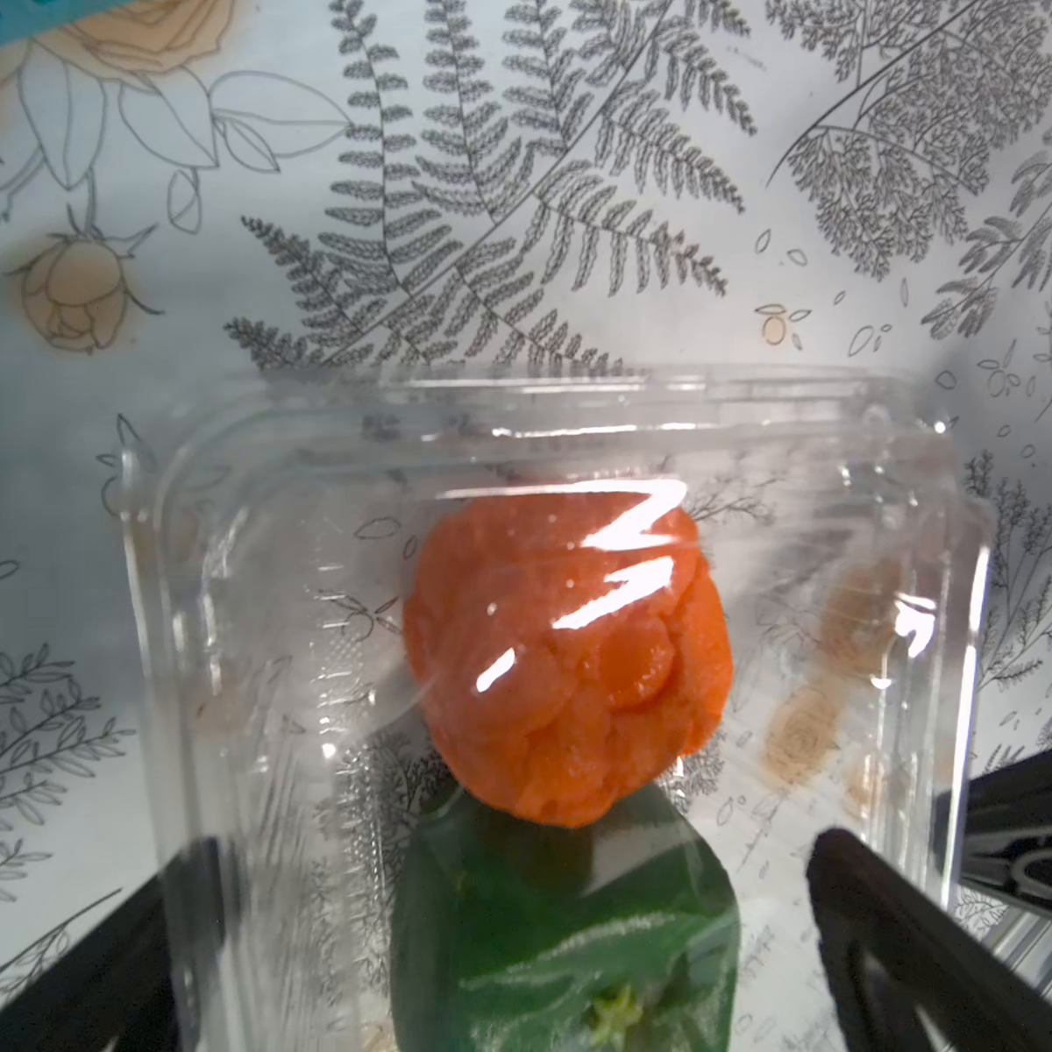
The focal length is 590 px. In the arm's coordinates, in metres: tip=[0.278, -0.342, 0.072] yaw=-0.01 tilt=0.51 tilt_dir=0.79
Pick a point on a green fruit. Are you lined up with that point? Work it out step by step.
Green fruit: at (566, 936)
Spot straight below the gripper: (496, 826)
Offset right in the picture ~ 0.006 m
Offset up in the picture ~ -0.008 m
Picture right, in the arm's axes = (cos(yaw), sin(yaw)) = (cos(-0.01), sin(-0.01)) = (1.000, -0.010)
Picture up, in the arm's axes = (-sin(yaw), cos(yaw)) = (0.010, 1.000)
Move = offset right * picture right + offset up * picture up = 0.006 * (1.000, -0.010) + (-0.008) * (0.010, 1.000) = (0.006, -0.008) m
New position = tip + move = (0.278, -0.342) + (0.006, -0.008) = (0.284, -0.350) m
Length of the move = sqrt(0.006**2 + (-0.008)**2) = 0.010 m
Lined up (within 0.02 m)? 0.010 < 0.02, so yes
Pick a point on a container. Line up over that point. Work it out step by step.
Container: at (291, 491)
Spot straight below the gripper: (496, 826)
Offset right in the picture ~ -0.031 m
Offset up in the picture ~ 0.054 m
Picture right, in the arm's axes = (cos(yaw), sin(yaw)) = (cos(-0.01), sin(-0.01)) = (1.000, -0.010)
Picture up, in the arm's axes = (-sin(yaw), cos(yaw)) = (0.010, 1.000)
Move = offset right * picture right + offset up * picture up = -0.031 * (1.000, -0.010) + 0.054 * (0.010, 1.000) = (-0.030, 0.054) m
New position = tip + move = (0.278, -0.342) + (-0.030, 0.054) = (0.248, -0.288) m
Length of the move = sqrt((-0.030)**2 + 0.054**2) = 0.062 m
Lined up before the move (within 0.02 m)? 0.062 >= 0.02, so no
